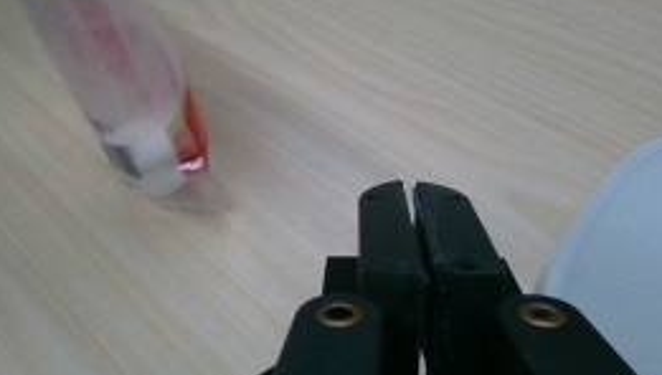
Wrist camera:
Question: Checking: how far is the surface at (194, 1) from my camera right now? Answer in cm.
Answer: 35.4

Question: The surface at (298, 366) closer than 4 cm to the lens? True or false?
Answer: False.

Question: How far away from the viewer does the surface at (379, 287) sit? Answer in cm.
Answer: 7.9

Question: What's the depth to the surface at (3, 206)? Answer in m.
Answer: 0.268

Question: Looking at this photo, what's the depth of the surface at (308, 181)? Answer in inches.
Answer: 10.3

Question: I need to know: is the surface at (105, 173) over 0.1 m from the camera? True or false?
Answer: True.

